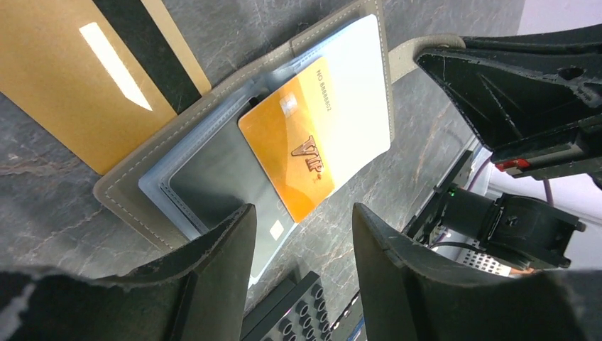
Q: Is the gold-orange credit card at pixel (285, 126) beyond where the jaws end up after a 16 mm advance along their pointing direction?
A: yes
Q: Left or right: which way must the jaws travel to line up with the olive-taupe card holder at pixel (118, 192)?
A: left
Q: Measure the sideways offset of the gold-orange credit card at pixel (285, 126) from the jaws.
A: 8 mm to the left
